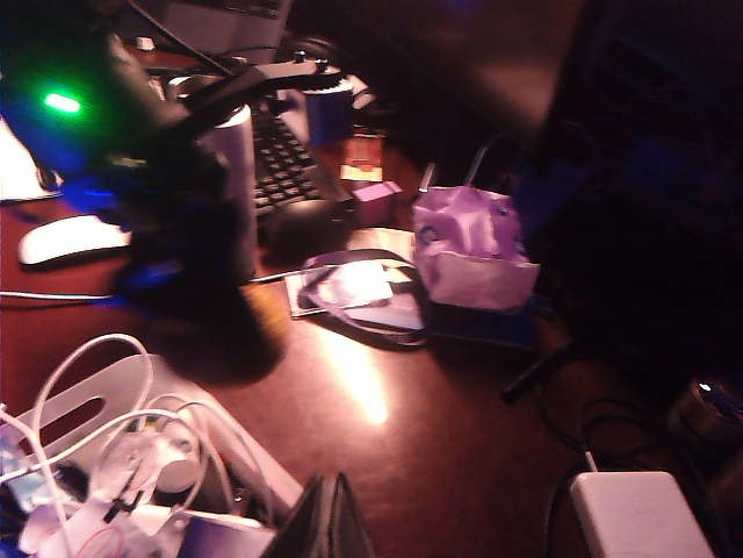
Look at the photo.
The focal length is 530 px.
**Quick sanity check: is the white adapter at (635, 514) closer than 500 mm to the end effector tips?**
yes

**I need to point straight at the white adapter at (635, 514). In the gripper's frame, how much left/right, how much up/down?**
right 193 mm / down 267 mm

